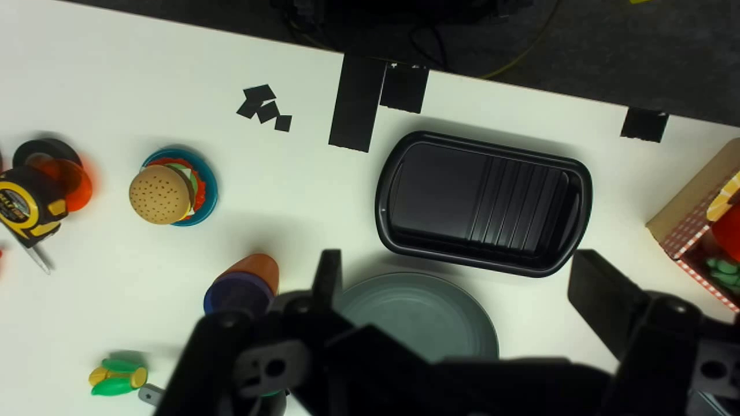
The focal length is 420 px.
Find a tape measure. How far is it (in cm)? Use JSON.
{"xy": [26, 208], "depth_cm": 47.2}
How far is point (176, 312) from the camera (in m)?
0.58
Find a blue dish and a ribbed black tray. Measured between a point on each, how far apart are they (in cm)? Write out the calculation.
Blue dish: at (212, 190), depth ≈ 52.4 cm
Ribbed black tray: at (483, 204), depth ≈ 53.1 cm
Gap across the image ≈ 33.7 cm
Depth gap = 53.1 - 52.4 = 0.7 cm
Distance = √(gap across the image² + depth gap²) = √(33.7² + 0.7²) = 33.7 cm
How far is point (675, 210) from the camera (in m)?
0.51
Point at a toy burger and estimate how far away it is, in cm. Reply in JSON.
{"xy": [162, 193], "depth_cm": 47.1}
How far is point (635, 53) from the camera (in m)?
1.25
